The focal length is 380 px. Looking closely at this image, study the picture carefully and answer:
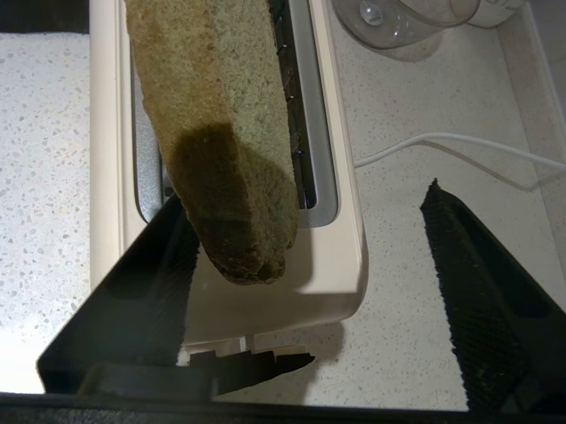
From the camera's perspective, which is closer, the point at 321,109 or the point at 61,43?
the point at 321,109

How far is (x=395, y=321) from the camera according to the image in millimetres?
351

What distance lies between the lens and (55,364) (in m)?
0.064

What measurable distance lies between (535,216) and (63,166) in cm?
52.3

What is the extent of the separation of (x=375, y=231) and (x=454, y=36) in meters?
0.324

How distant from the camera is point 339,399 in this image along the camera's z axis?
312 mm

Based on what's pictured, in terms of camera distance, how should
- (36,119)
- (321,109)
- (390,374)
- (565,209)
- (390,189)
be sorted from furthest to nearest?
1. (565,209)
2. (390,189)
3. (390,374)
4. (36,119)
5. (321,109)

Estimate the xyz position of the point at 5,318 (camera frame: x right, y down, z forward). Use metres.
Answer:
(-0.179, 0.069, 0.243)

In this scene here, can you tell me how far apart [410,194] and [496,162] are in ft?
0.508

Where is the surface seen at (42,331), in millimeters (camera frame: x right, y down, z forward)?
(-158, 78, 248)

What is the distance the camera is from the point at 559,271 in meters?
0.473

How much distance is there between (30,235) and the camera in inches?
10.21

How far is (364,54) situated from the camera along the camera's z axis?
0.446 metres

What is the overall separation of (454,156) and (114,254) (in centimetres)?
42.9

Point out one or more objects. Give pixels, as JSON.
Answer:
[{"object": "clear jug", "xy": [402, 24]}, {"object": "white cable", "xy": [491, 144]}, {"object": "toaster", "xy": [338, 247]}]

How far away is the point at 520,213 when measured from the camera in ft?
1.557

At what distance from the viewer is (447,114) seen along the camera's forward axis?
1.546ft

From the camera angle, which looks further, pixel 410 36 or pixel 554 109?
pixel 554 109
